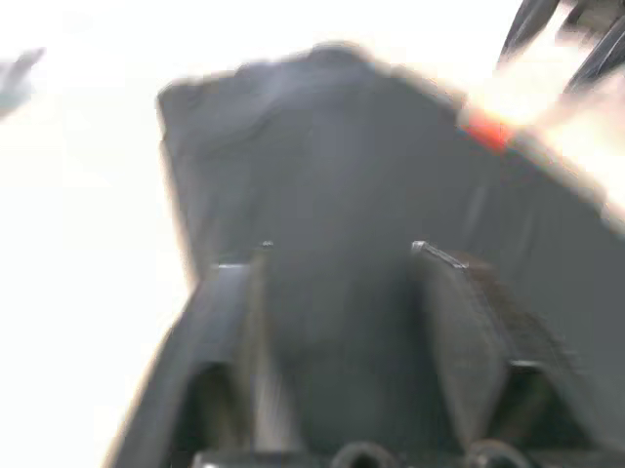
Input: Depth estimate for the spot at pixel (x=185, y=118), please. Tell me briefly.
Output: Roughly 18.9 centimeters from the viewpoint.
Input: Depth estimate for the spot at pixel (x=218, y=79), please. Tell me briefly.
Output: Roughly 21.0 centimeters from the viewpoint.
Input: Depth estimate for the spot at pixel (x=513, y=314), please. Tell me briefly.
Output: Roughly 6.4 centimeters from the viewpoint.
Input: Depth estimate for the spot at pixel (x=327, y=342), please. Tell me briefly.
Output: Roughly 8.7 centimeters from the viewpoint.
Input: Depth estimate for the spot at pixel (x=20, y=441), please. Tell me briefly.
Output: Roughly 10.5 centimeters from the viewpoint.
